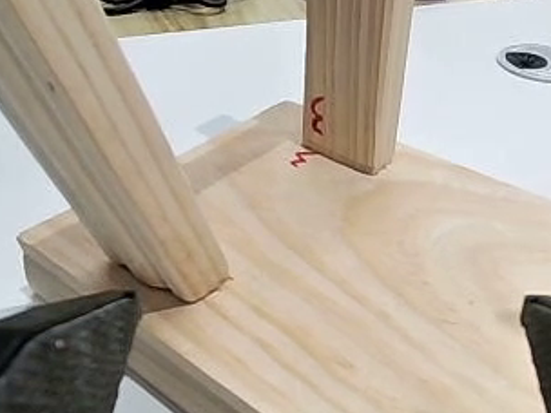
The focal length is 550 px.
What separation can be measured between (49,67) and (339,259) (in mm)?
103

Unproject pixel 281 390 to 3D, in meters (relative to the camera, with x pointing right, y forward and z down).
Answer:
(0.001, 0.141, 0.049)

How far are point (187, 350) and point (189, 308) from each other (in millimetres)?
17

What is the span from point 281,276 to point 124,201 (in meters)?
0.057

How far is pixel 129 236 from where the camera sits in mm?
158

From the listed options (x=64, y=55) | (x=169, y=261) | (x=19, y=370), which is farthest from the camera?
(x=169, y=261)

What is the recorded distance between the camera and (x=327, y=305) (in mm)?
167

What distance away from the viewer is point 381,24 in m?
0.205

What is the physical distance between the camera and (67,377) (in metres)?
0.076

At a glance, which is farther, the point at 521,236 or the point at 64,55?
the point at 521,236

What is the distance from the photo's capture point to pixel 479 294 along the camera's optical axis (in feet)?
0.556

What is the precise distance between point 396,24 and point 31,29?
0.428ft

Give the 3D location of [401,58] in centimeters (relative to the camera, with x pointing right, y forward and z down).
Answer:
(4.9, 21.8, -5.6)

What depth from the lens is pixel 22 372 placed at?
0.066 m

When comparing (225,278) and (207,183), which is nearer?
(225,278)

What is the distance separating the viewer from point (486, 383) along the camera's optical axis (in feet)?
0.458

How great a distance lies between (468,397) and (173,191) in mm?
97

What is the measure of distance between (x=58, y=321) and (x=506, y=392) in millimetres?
114

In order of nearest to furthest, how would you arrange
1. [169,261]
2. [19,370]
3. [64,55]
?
[19,370]
[64,55]
[169,261]

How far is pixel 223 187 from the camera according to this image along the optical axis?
8.88 inches

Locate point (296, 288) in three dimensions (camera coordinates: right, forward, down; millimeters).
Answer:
(7, 174, 26)

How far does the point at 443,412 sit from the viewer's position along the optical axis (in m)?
0.133

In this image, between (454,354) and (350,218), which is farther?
(350,218)
